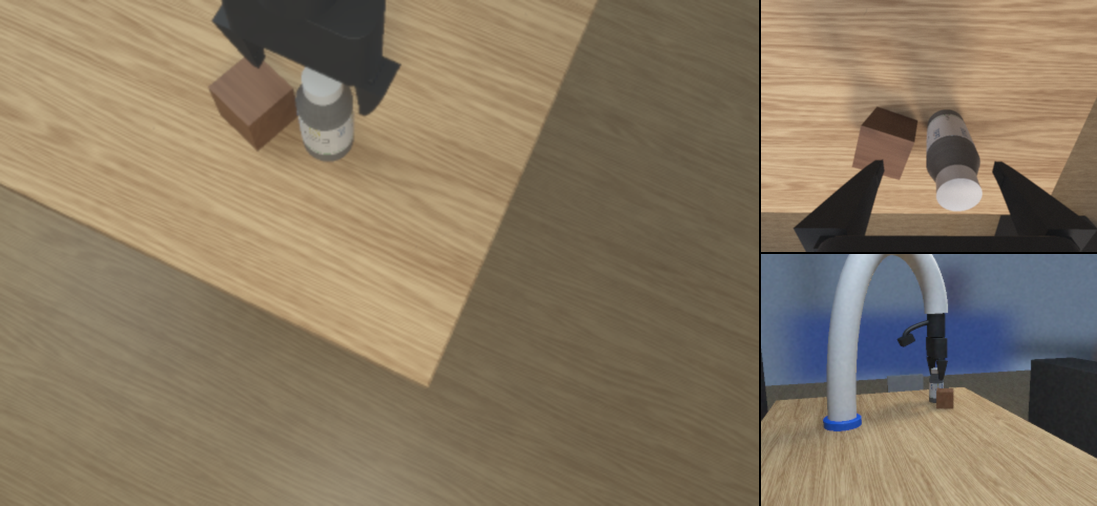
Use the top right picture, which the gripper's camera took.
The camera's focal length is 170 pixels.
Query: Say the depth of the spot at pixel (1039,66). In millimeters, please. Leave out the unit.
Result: 169
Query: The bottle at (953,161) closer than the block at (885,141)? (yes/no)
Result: Yes.
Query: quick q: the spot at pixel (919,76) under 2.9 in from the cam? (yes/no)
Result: No.
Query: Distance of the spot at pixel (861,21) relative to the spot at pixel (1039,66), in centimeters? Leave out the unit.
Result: 18
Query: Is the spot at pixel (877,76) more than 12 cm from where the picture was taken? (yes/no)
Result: Yes.
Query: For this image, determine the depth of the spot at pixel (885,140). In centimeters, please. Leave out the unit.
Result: 15
